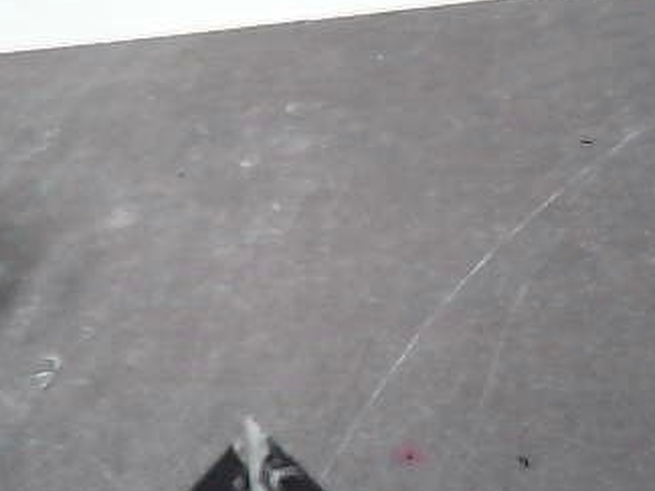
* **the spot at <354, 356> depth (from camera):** 35.9cm.
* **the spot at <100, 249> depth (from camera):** 46.0cm.
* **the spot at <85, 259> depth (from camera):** 45.2cm.
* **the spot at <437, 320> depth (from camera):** 37.4cm.
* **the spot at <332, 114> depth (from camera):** 57.8cm.
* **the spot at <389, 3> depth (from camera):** 75.2cm.
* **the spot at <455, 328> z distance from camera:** 36.7cm.
